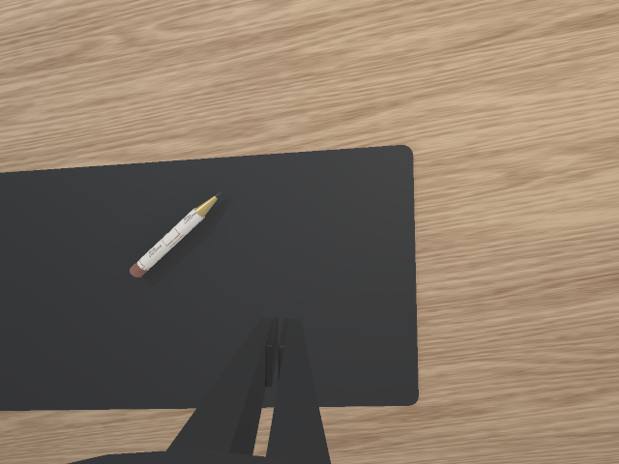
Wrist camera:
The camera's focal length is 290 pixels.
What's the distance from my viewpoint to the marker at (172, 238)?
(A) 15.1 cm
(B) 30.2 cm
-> B
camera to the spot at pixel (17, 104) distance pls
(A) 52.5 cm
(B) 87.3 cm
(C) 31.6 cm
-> C
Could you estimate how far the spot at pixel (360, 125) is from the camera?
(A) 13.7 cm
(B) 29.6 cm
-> B
